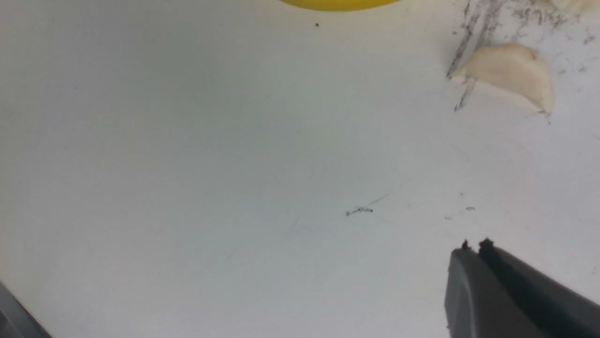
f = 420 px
Checking point <544, 105> against point <55, 235>, the farther from the camera turns out to be point <55, 235>.
The nearer to the camera, of point <472, 61> and point <112, 189>, is point <472, 61>.
Relative to the camera, point <229, 281> sits at a depth of 272 mm.
Point <25, 283> appears at a camera distance of 310 mm.
From the lens, point <109, 246> is about 302 mm away.
